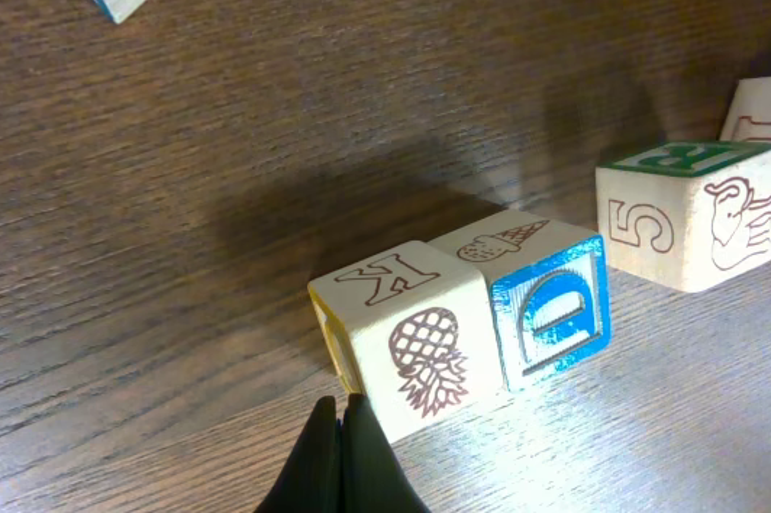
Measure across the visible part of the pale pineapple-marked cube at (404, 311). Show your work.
Physical size ≈ 3.9 cm
Opposite edges: (381, 252), (446, 415)
Size in pixels = √((446 - 381)² + (415 - 252)²) = 175 px
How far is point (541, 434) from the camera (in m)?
0.157
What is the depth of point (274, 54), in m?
0.099
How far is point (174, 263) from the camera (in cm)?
10.3
